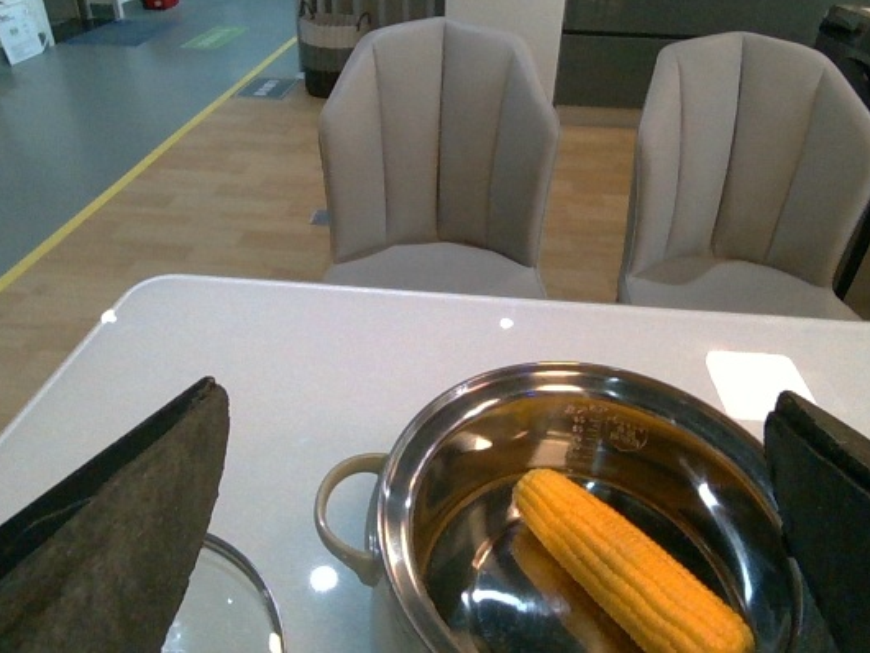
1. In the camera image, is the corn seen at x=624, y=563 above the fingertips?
no
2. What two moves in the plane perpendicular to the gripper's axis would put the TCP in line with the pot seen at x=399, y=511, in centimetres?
left 2.7 cm, then down 22.8 cm
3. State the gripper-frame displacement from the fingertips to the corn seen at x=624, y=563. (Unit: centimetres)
right 10.4 cm, then down 27.2 cm, then forward 16.7 cm
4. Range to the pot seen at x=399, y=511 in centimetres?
36.2 cm
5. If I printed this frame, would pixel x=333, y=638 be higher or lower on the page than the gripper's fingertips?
lower
